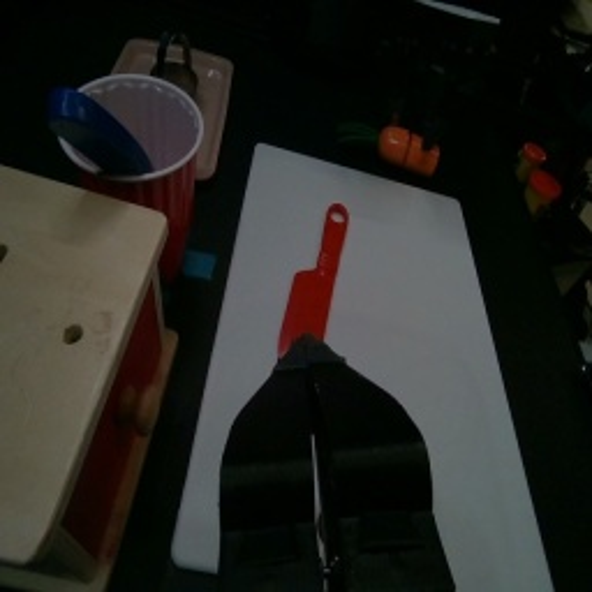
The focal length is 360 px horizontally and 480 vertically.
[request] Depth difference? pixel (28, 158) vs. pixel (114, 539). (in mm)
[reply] About 153 millimetres
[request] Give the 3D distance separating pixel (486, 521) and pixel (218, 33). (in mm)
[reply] About 605 millimetres
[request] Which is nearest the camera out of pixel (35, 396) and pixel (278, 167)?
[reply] Pixel (35, 396)
